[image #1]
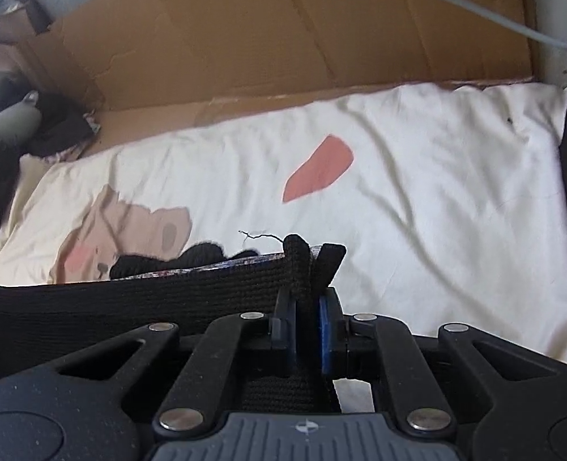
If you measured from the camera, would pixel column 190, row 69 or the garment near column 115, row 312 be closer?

The nearer one is the garment near column 115, row 312.

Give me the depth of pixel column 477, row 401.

That's 0.066 meters.

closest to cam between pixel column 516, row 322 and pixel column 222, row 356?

Pixel column 222, row 356 is closer to the camera.

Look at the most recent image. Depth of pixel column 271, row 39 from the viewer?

I'd estimate 0.458 meters.

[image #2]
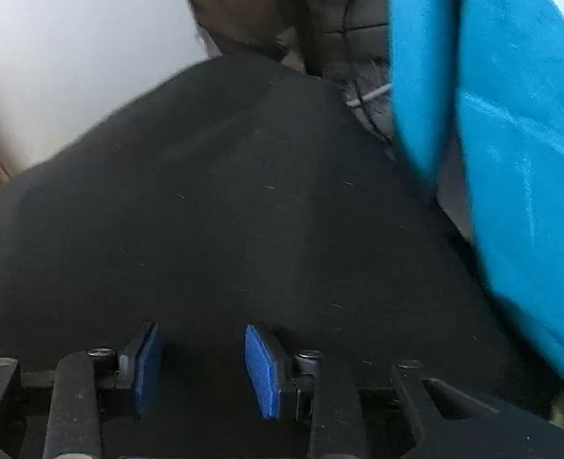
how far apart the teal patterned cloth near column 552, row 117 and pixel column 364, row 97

0.366 meters

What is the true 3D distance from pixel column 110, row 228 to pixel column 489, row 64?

About 0.169 meters.

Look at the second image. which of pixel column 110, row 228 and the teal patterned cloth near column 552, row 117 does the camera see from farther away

The farther one is pixel column 110, row 228.

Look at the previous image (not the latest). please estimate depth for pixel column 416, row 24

Somewhere near 0.354 meters.

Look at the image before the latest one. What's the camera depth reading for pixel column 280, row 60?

Its depth is about 0.479 meters.

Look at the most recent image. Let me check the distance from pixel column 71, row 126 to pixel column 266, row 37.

The distance is about 0.292 meters.

